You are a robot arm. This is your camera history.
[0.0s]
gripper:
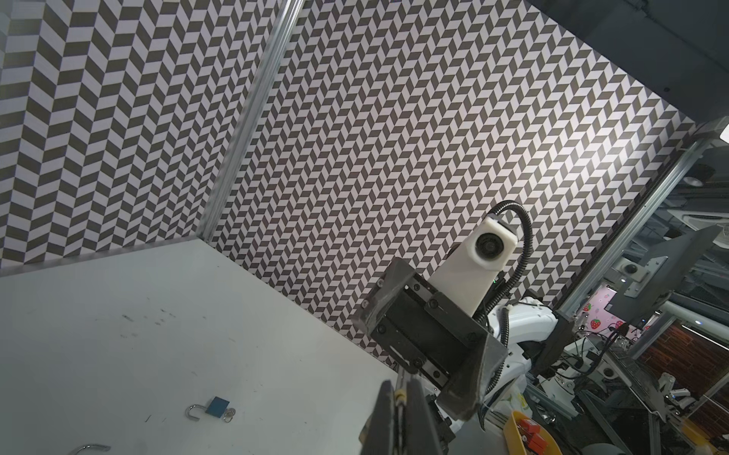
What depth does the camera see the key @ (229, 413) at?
419 millimetres from the camera.
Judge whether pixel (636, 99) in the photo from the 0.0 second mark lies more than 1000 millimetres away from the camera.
no
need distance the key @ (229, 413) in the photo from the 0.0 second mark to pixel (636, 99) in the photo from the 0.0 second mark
About 1079 millimetres apart.
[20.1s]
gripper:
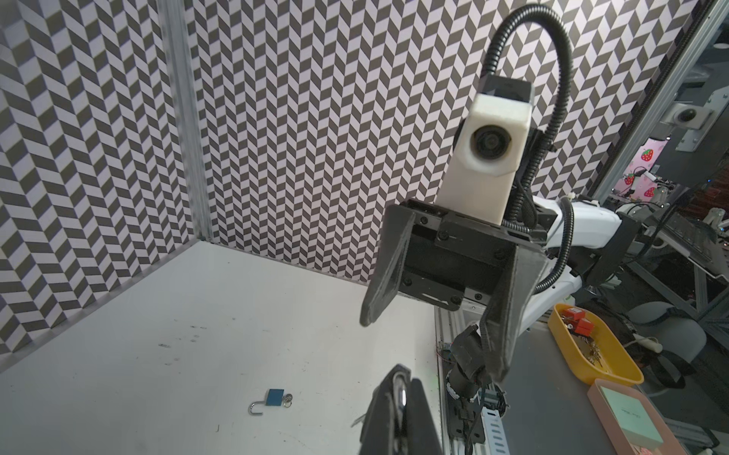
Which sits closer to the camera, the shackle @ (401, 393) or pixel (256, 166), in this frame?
The shackle @ (401, 393) is nearer.
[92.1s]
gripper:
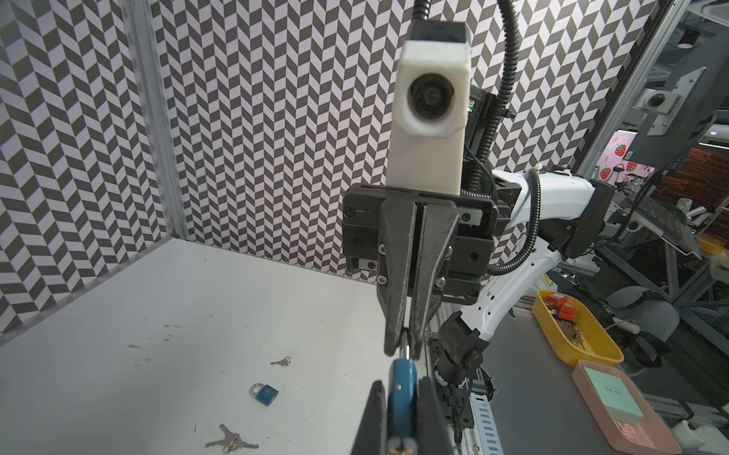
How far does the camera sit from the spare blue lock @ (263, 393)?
The spare blue lock @ (263, 393) sits about 424 millimetres away.
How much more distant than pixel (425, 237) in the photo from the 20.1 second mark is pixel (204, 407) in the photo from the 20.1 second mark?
Something like 226 millimetres.
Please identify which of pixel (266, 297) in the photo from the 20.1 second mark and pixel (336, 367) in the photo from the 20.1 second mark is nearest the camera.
Pixel (336, 367) in the photo from the 20.1 second mark is nearer the lens.
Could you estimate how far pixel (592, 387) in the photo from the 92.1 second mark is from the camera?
Pixel (592, 387) in the photo from the 92.1 second mark sits about 573 millimetres away.
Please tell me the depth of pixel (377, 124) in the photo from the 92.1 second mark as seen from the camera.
Looks like 611 millimetres.
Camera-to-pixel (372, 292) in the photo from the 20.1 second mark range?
Roughly 138 millimetres from the viewpoint.
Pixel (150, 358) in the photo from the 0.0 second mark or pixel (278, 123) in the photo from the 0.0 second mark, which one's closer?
pixel (150, 358) in the photo from the 0.0 second mark
